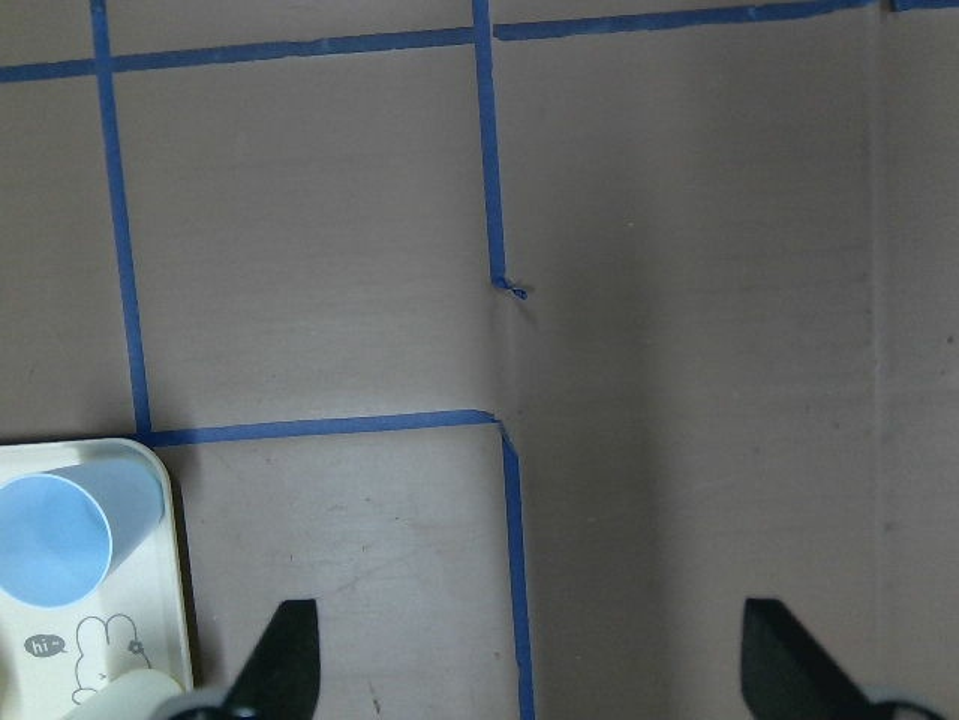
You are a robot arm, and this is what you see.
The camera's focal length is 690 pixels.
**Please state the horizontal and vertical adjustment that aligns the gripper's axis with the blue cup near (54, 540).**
Left by 11.2 in; down by 3.3 in

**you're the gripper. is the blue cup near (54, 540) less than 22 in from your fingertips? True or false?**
True

